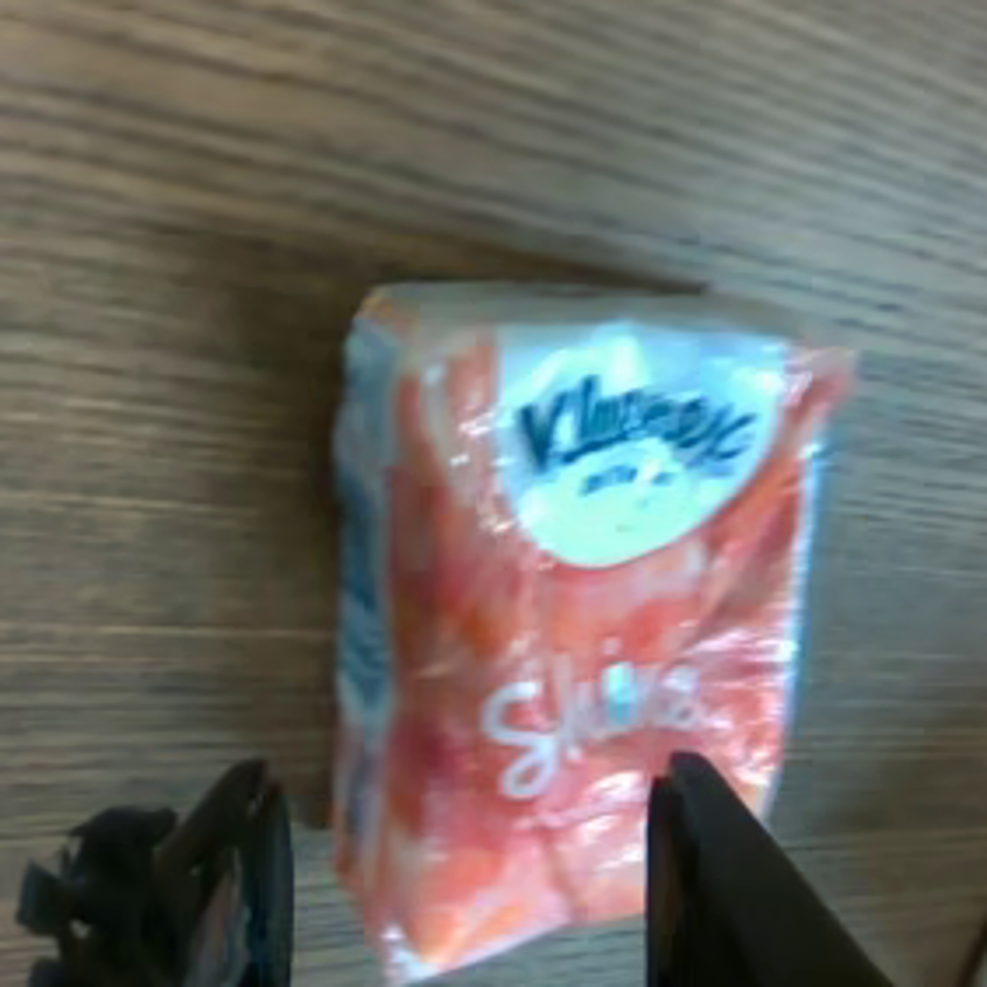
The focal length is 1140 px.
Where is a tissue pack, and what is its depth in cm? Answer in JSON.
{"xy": [561, 610], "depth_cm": 11.5}
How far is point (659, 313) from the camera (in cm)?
12.1
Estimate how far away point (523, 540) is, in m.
0.112
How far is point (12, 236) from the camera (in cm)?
11.1
